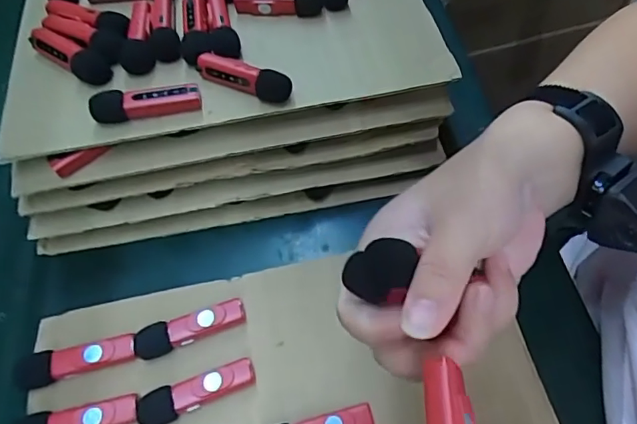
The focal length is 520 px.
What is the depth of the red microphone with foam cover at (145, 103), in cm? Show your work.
Edge pixels: (88, 110), (200, 94)
Physical span: about 7.1 cm
Apparent span = sqrt((200 - 88)^2 + (110 - 94)^2) = 113 px
Depth = focal length * physical span / apparent span = 520 * 7.1 / 113 = 32.7 cm
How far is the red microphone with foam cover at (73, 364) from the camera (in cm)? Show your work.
Edge pixels: (15, 376), (134, 346)
Physical span: about 7.3 cm
Apparent span = sqrt((134 - 15)^2 + (376 - 346)^2) = 123 px
Depth = focal length * physical span / apparent span = 520 * 7.3 / 123 = 30.9 cm
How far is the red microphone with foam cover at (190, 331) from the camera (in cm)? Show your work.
Edge pixels: (134, 347), (244, 311)
Physical span: about 7.3 cm
Apparent span = sqrt((244 - 134)^2 + (347 - 311)^2) = 116 px
Depth = focal length * physical span / apparent span = 520 * 7.3 / 116 = 32.7 cm
